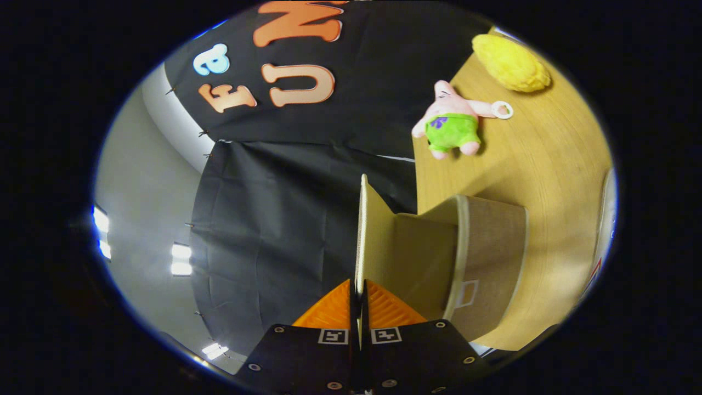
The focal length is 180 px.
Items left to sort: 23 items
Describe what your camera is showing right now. My gripper with orange fingertips is at the edge of an open box on a wooden table, with a pink and green plush toy and a yellow object further along and a black sheet with letters behind.
Depth-wise, the pink plush toy @ <452, 123> or the storage box @ <482, 258>: which comes first? the storage box
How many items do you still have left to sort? 23 items
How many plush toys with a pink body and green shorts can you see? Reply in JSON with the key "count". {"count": 1}
Compute the depth of the spot at pixel <219, 292> in camera coordinates. (Unit: metres) 0.748 metres
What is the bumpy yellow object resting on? The yellow object is on the wooden table.
